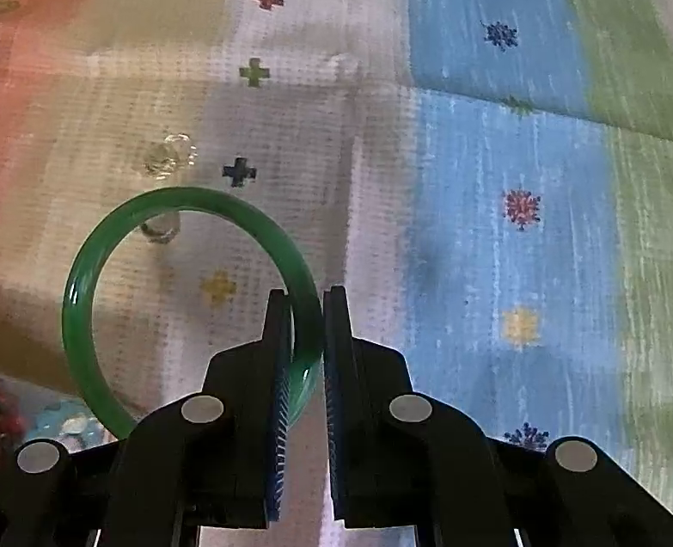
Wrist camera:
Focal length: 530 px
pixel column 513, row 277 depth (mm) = 241
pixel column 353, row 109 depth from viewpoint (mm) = 252
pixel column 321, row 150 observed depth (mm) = 247
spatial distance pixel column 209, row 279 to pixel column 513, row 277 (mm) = 139
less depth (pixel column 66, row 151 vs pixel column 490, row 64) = pixel column 66, row 151
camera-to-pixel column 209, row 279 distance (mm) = 226
